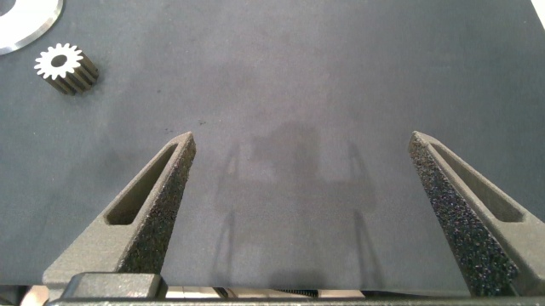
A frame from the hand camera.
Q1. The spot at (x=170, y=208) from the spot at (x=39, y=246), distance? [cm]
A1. 19.9 centimetres.

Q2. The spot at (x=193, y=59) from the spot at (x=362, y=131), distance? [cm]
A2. 18.4 centimetres.

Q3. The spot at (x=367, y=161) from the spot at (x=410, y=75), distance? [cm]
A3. 10.9 centimetres.

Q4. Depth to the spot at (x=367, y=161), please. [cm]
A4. 24.2 centimetres.

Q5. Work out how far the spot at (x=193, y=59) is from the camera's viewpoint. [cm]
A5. 28.4 centimetres.

